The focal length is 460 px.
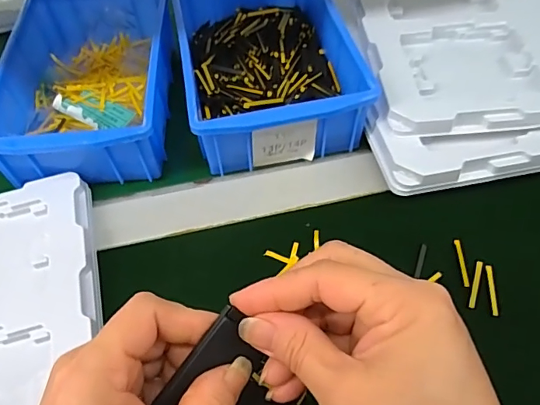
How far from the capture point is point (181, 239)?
0.332 metres

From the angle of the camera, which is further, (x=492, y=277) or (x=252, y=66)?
(x=252, y=66)

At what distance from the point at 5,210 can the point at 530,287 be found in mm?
369

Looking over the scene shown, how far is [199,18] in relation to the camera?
0.448m

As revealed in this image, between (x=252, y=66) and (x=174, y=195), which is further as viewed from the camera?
(x=252, y=66)

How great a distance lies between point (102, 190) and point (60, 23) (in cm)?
19.8

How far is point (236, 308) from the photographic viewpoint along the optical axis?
0.656 ft

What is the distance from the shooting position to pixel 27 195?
1.110 feet

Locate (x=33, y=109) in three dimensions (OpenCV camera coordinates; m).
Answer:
(-0.210, -0.083, 0.397)

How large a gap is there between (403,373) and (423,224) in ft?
0.600

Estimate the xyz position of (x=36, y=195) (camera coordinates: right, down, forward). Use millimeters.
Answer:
(-177, -5, 338)

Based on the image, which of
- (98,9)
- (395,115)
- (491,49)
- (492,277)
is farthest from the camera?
(98,9)

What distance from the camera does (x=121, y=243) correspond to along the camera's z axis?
331 mm

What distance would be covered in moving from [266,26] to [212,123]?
17.3cm

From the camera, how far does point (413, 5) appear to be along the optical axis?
16.70 inches

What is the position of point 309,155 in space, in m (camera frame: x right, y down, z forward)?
(0.031, -0.037, 0.363)

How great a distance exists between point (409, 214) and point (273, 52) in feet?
0.658

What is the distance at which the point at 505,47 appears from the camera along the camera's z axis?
1.261ft

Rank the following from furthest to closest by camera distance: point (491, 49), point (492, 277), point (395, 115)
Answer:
point (491, 49) > point (395, 115) > point (492, 277)

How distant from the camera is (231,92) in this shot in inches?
15.81

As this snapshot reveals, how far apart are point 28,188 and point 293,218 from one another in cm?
20.4

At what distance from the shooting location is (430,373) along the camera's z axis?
159mm

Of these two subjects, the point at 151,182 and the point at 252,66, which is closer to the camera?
the point at 151,182
